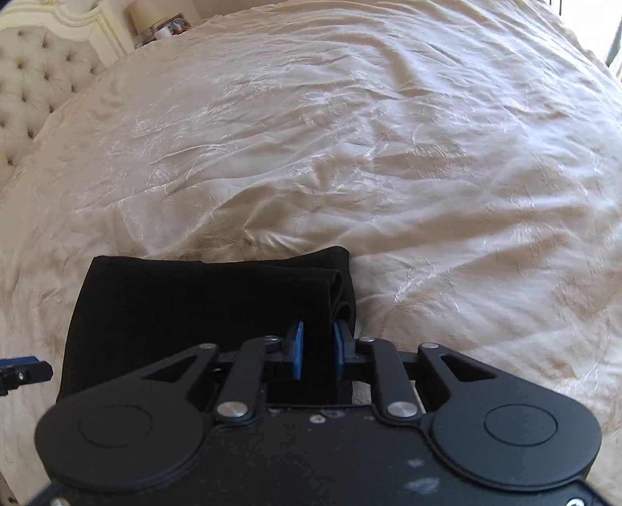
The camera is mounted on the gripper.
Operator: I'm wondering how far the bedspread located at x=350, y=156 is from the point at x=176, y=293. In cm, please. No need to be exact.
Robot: Approx. 19 centimetres
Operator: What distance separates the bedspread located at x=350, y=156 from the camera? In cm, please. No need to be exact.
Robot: Approx. 26 centimetres
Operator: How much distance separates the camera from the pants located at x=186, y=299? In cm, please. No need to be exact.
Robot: Approx. 17 centimetres
